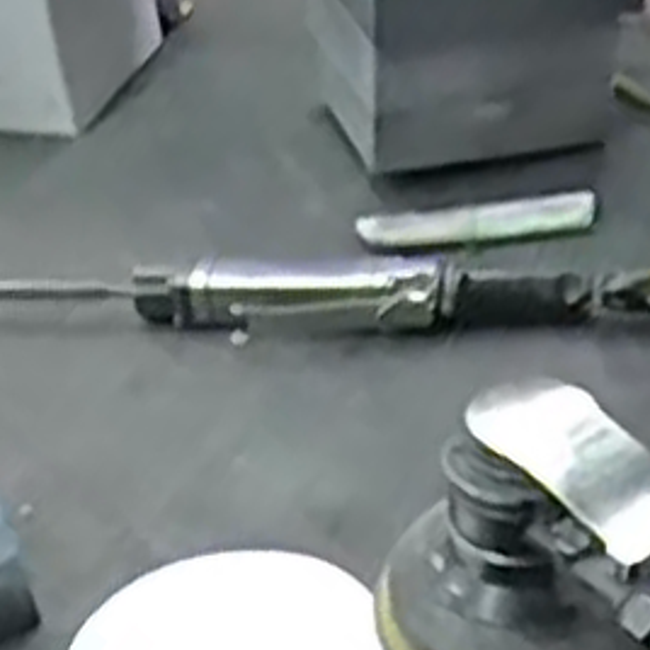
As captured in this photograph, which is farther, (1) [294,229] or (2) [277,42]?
(2) [277,42]

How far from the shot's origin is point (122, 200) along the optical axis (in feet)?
2.77

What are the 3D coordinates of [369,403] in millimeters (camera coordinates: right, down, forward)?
(20, 34, 669)

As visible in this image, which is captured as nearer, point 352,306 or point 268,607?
point 268,607

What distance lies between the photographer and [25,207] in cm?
85.5

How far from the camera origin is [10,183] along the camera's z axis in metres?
0.88

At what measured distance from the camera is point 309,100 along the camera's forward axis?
0.90 m

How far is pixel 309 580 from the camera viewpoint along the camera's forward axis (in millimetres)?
565

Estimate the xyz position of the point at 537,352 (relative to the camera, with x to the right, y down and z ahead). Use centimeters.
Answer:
(9.3, 1.2, 67.7)

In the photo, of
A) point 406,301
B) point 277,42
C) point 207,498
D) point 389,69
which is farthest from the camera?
point 277,42

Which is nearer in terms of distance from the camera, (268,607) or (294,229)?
(268,607)

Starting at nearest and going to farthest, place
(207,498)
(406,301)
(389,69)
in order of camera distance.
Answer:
(207,498) < (406,301) < (389,69)

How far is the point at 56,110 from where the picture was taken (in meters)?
0.92

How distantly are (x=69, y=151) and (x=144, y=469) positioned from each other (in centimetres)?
32.0

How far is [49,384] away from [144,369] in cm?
4.4

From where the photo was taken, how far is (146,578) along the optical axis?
1.890 ft

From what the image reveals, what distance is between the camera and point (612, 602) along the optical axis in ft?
1.49

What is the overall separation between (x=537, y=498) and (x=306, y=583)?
12.1 centimetres

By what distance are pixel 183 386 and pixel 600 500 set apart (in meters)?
0.28

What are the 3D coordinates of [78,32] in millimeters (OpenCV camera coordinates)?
(-142, -168, 909)

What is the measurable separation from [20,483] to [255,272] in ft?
0.53

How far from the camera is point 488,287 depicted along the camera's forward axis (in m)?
0.69

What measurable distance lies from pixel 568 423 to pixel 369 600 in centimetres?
11.2
